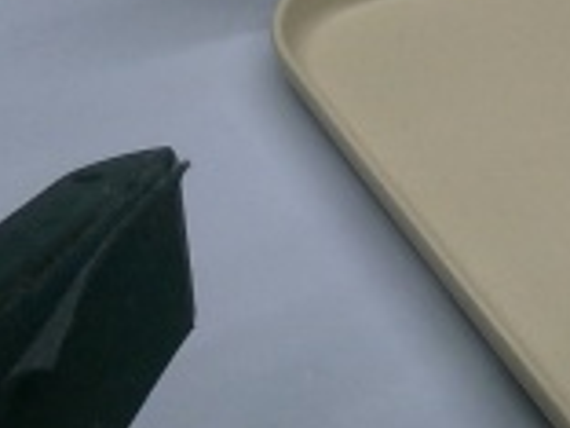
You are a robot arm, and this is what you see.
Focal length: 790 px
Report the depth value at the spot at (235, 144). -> 21.3 cm.
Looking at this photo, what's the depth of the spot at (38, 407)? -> 7.1 cm.
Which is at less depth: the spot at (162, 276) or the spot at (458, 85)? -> The spot at (162, 276).
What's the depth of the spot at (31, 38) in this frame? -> 24.6 cm.
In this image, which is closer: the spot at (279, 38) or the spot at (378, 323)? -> The spot at (378, 323).
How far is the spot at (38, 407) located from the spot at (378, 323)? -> 11.3 cm.
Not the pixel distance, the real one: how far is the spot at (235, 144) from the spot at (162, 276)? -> 12.5 cm.
